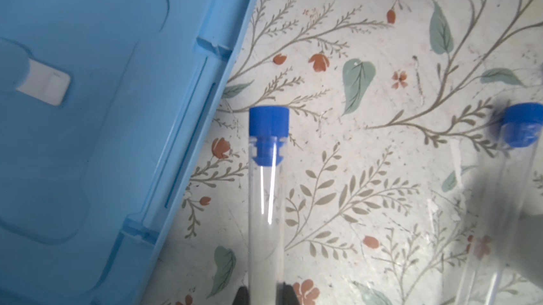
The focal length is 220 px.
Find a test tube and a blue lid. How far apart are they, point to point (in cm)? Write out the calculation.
Test tube: pixel (498, 224), depth ≈ 12.5 cm
Blue lid: pixel (521, 125), depth ≈ 11.8 cm
Offset across the image ≈ 5.2 cm
Depth offset = 12.5 − 11.8 = 0.7 cm
Straight-line distance = √(offset across the image² + depth offset²) = √(5.2² + 0.7²) = 5.2 cm
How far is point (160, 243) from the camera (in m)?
0.112
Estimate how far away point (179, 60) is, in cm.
12.6
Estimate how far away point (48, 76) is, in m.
0.124
